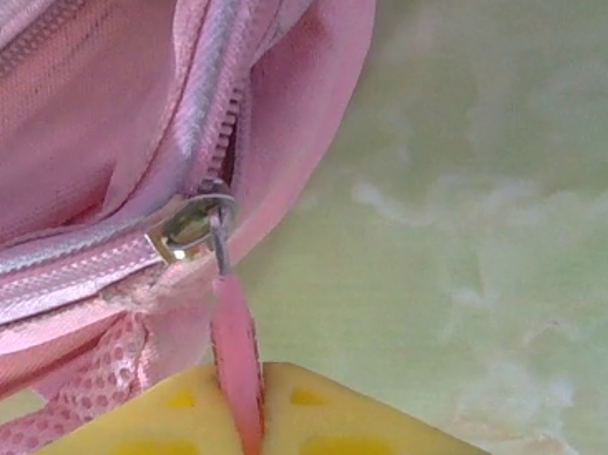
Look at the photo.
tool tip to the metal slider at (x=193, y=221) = 0.028 m
